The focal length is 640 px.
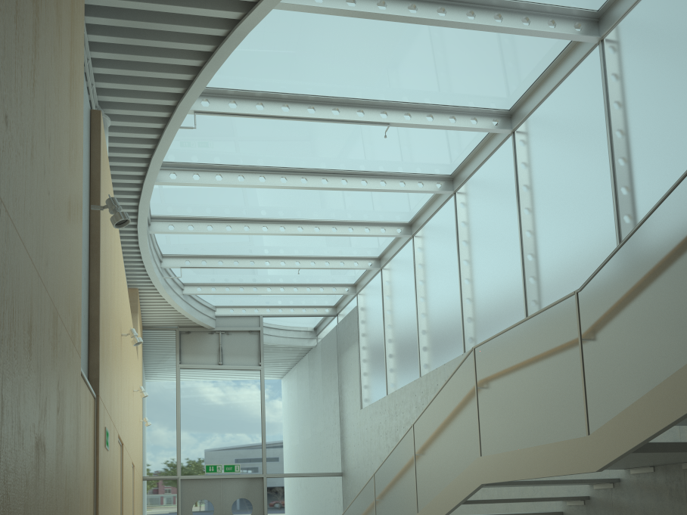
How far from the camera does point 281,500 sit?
1440 centimetres

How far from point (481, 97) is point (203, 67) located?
3.54m

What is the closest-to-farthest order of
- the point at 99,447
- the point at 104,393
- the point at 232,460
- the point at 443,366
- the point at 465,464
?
the point at 99,447 → the point at 104,393 → the point at 465,464 → the point at 443,366 → the point at 232,460

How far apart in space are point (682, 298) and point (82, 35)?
11.6ft

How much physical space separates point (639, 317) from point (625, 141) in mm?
3342

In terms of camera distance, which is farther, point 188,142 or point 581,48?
point 188,142

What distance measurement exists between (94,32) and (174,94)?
1090 millimetres

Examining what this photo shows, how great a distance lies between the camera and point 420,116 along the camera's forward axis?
8601 mm

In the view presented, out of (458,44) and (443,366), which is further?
(443,366)

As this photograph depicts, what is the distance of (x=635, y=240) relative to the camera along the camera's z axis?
4047 millimetres

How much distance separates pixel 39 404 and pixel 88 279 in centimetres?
252

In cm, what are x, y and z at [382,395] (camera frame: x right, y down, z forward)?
(79, 273, 1280)

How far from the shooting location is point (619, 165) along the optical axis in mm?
6790

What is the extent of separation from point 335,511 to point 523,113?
10.0 meters

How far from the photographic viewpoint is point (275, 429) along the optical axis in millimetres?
15025

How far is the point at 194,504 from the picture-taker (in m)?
13.9

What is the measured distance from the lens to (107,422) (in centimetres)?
485

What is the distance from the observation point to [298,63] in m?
7.58

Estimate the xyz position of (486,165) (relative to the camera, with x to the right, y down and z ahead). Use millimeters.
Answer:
(1968, -1198, 9554)

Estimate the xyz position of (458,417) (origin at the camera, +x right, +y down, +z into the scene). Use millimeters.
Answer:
(1109, 1489, 6000)

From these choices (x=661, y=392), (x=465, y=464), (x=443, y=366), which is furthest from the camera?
(x=443, y=366)

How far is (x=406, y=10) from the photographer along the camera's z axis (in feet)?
22.3

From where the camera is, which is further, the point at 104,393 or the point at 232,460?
the point at 232,460
